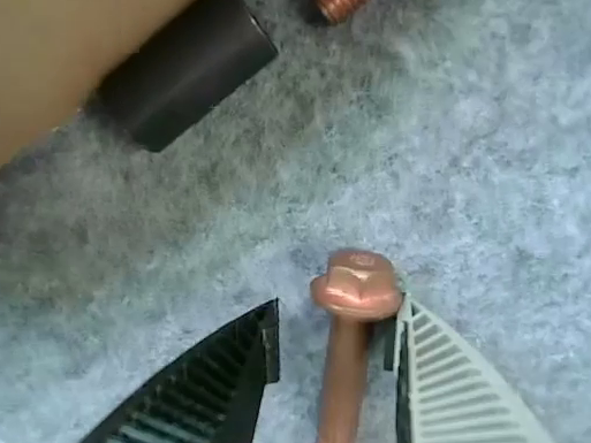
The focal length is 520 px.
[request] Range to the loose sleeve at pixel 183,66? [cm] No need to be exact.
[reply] 10 cm.
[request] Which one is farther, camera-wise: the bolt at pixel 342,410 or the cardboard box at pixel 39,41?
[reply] The bolt is further away.
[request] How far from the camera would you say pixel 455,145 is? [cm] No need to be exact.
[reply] The depth is 11 cm.
